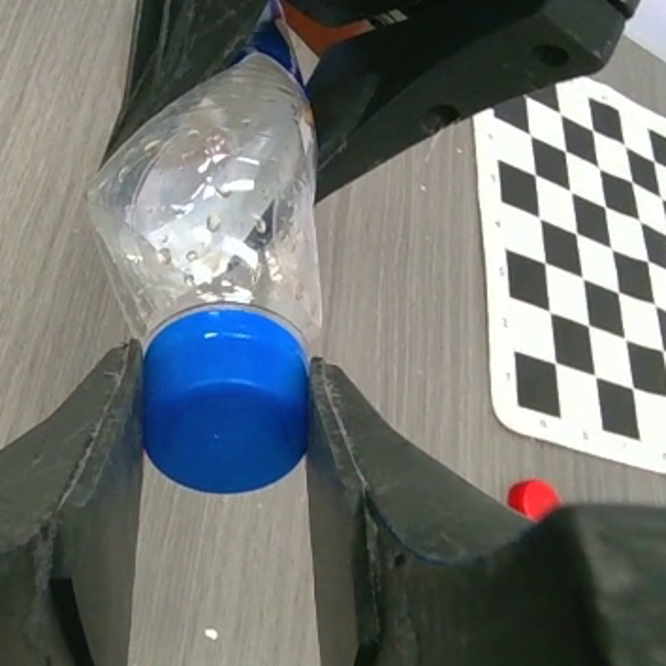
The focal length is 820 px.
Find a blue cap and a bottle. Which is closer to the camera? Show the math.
Blue cap: pixel (224, 356), depth ≈ 13.7 cm
Bottle: pixel (202, 192), depth ≈ 16.8 cm
Compare the depths: 13.7 < 16.8
Answer: blue cap
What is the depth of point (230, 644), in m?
0.350
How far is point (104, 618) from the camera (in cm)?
10.4
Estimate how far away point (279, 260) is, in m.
0.163
